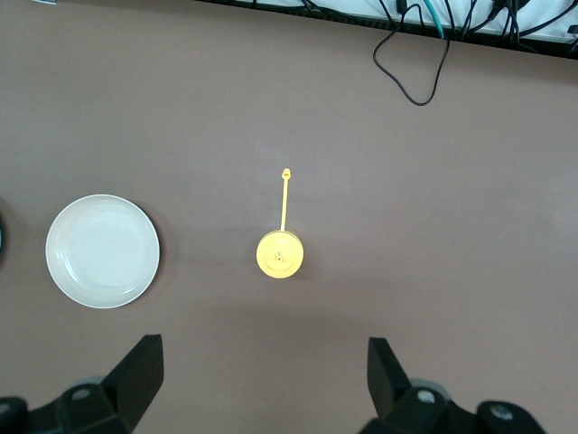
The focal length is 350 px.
Check whether the yellow bottle seen at (278,254) sits less than 26in away from the jaw tips. Reply YES or NO.
=> YES
